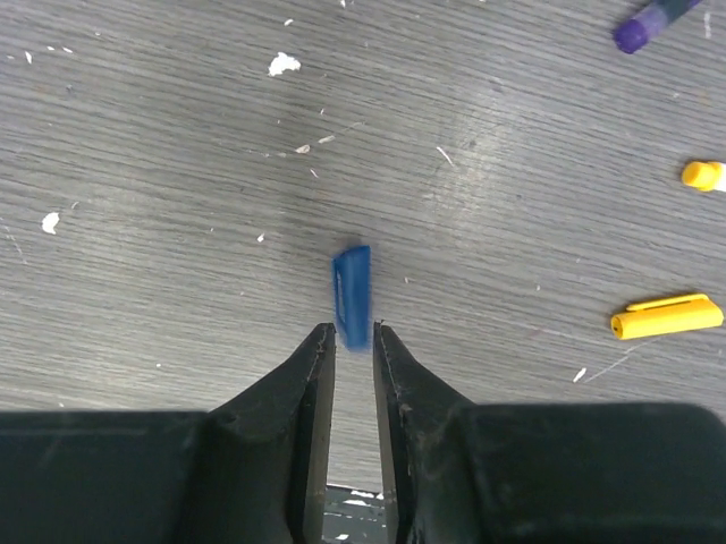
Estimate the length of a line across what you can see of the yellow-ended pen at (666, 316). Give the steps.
True size ~ 1.4 cm
Opposite edges: (664, 299), (669, 333)
Size in the image = sqrt((669 - 664)**2 + (333 - 299)**2) = 34 px
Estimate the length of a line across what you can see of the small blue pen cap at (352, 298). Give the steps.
True size ~ 1.4 cm
Opposite edges: (335, 298), (370, 298)
Size in the image = 370 - 335 = 35 px
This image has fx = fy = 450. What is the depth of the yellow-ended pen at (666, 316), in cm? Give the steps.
Depth = focal length * true size / size in the image = 450 * 1.4 / 34 = 18.5 cm
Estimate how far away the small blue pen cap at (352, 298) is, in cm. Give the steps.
Depth = focal length * true size / size in the image = 450 * 1.4 / 35 = 18.0 cm
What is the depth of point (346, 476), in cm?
23.1
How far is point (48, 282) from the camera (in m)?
0.178
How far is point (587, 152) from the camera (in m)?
0.164
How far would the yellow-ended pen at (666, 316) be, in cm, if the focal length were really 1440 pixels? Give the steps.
Depth = focal length * true size / size in the image = 1440 * 1.4 / 34 = 59.3 cm
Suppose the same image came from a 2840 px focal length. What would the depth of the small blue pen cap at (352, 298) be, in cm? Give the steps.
Depth = focal length * true size / size in the image = 2840 * 1.4 / 35 = 113.6 cm
